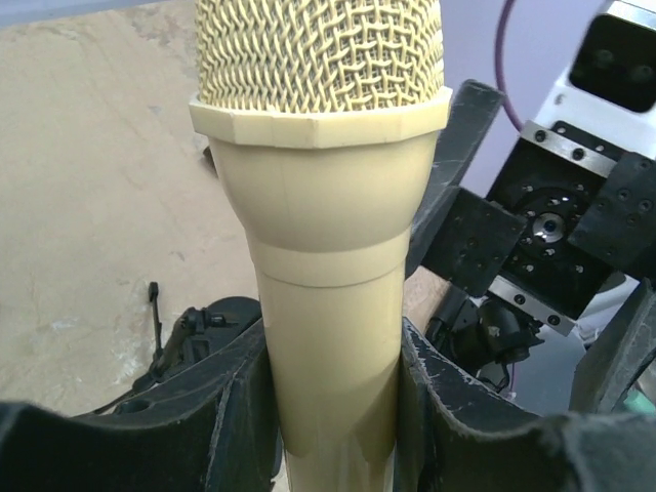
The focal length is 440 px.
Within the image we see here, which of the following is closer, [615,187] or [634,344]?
[634,344]

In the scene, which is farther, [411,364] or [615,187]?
[615,187]

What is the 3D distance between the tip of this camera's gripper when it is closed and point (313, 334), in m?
0.056

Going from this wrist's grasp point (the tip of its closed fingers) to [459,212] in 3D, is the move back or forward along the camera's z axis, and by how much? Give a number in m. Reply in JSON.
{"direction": "forward", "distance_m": 0.081}

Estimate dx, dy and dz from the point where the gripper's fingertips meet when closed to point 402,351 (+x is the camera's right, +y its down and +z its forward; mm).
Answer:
(14, 0, -42)

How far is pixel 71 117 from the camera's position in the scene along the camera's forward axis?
567 mm

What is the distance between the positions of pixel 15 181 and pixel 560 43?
73.4cm

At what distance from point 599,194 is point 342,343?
0.165 meters

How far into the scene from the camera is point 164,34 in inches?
28.43

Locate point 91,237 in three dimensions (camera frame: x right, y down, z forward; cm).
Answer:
(-25.7, -0.9, 50.1)

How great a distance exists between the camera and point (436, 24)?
77 millimetres

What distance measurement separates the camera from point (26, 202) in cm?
48.9

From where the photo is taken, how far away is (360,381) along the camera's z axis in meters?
0.099

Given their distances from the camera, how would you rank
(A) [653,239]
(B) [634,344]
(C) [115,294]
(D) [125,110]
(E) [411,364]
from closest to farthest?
(E) [411,364] < (B) [634,344] < (A) [653,239] < (C) [115,294] < (D) [125,110]

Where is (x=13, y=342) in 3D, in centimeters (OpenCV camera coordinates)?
(-28.4, 8.8, 41.9)

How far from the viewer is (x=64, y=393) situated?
41.7 cm

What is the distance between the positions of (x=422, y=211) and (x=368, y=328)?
0.113 metres

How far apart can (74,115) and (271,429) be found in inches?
23.03

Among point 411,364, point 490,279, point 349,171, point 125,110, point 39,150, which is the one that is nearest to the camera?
point 349,171

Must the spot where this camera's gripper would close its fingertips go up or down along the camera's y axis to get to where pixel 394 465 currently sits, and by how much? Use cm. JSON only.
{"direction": "down", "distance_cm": 3.5}

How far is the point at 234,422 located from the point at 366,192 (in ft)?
0.157

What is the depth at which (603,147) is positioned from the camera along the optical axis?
7.95 inches

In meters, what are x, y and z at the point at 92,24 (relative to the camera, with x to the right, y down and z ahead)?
(-0.338, -0.320, 0.661)

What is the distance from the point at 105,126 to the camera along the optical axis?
0.583m

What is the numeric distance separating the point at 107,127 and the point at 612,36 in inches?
22.62

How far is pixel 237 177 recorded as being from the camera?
80mm

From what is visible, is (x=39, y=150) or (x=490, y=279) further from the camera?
(x=39, y=150)
